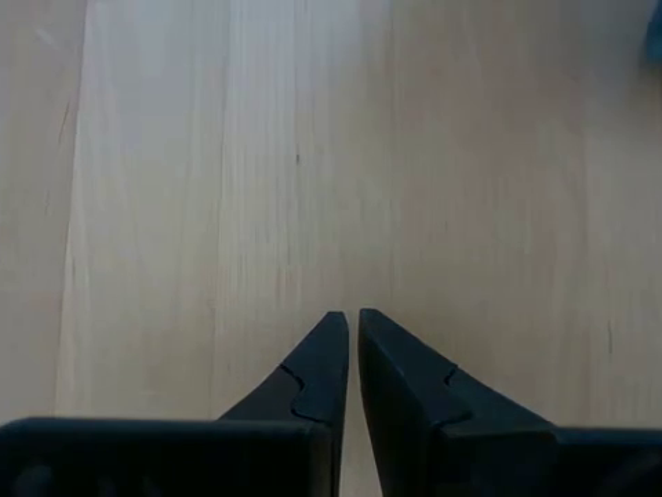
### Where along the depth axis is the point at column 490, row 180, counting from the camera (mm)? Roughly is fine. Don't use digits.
One hundred seventeen millimetres

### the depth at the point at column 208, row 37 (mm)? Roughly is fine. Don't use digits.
One hundred twenty-nine millimetres

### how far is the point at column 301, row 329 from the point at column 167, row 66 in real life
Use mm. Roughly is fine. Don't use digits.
Eighty-six millimetres

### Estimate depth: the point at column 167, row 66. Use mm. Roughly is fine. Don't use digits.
One hundred thirty millimetres

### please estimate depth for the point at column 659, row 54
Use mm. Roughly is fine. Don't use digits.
One hundred sixteen millimetres

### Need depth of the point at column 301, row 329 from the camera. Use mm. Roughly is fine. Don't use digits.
One hundred seventeen millimetres

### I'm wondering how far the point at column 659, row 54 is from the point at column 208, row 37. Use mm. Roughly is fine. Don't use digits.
One hundred nineteen millimetres

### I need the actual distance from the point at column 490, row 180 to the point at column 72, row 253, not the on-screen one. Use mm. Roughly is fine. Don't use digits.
One hundred eighteen millimetres

